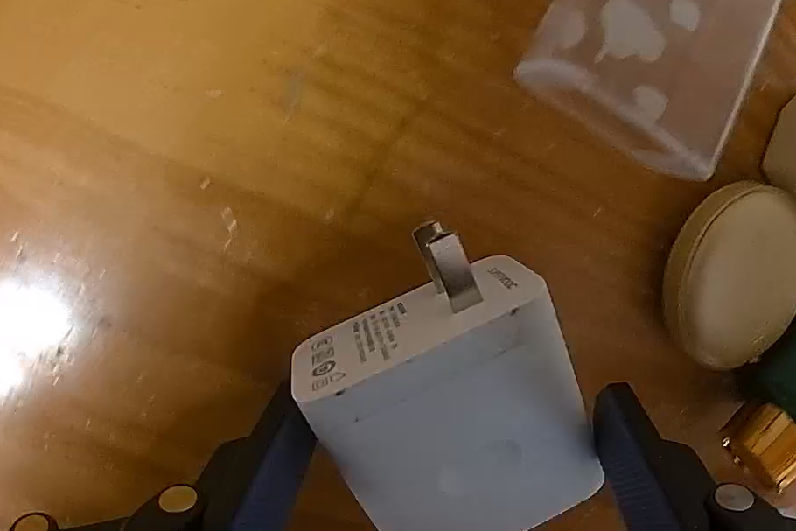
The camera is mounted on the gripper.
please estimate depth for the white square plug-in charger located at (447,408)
~3.7 inches

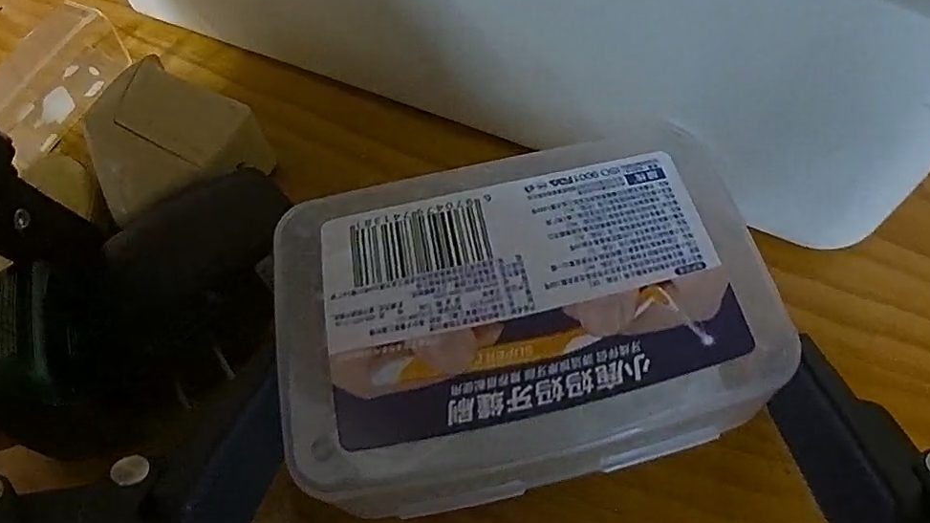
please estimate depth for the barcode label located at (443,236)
~3.9 inches

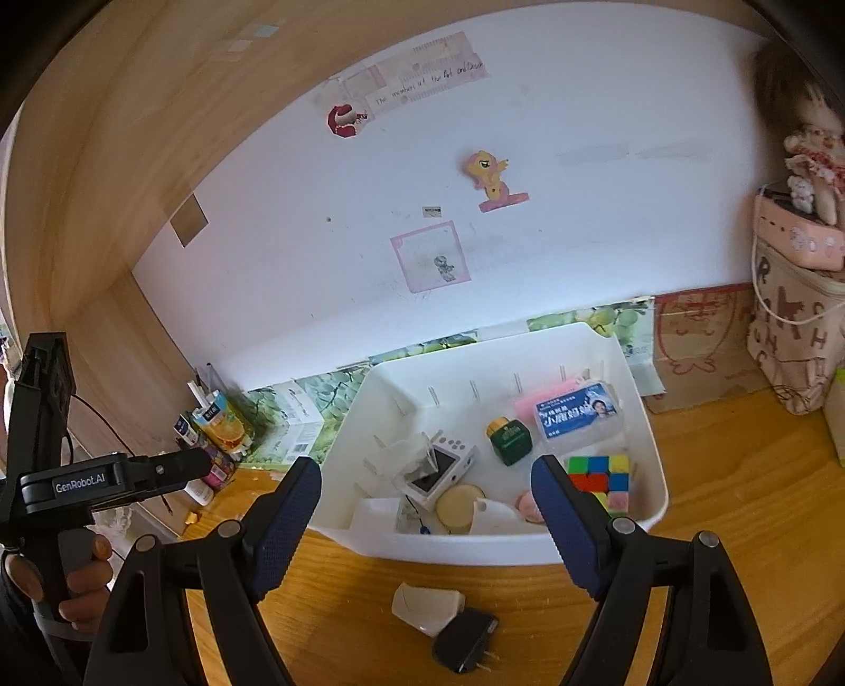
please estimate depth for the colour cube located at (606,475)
~8.6 inches

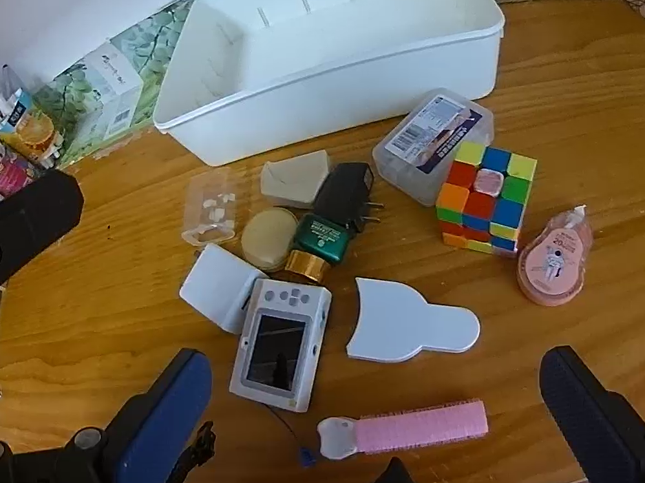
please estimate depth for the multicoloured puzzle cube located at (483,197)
~9.3 inches

